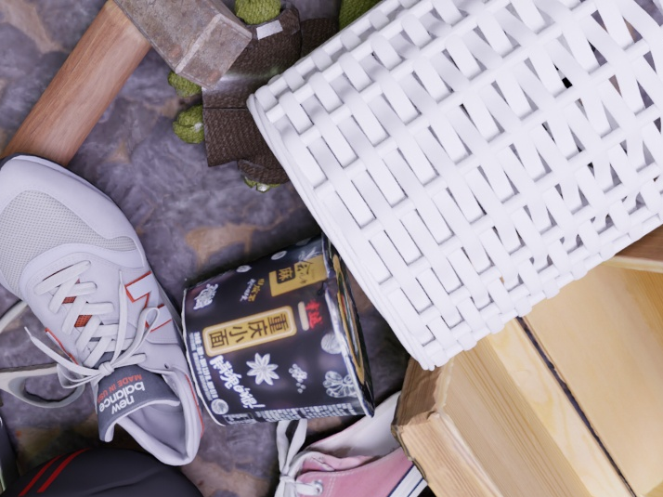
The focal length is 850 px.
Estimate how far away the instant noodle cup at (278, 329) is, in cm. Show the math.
Opposite edges: (321, 234), (364, 415)
Real size ≈ 13.2 cm
Apparent size = √((364 - 321)² + (415 - 234)²) = 186 px
Depth = focal length · real size / apparent size = 850 · 13.2 / 186 = 60.3 cm
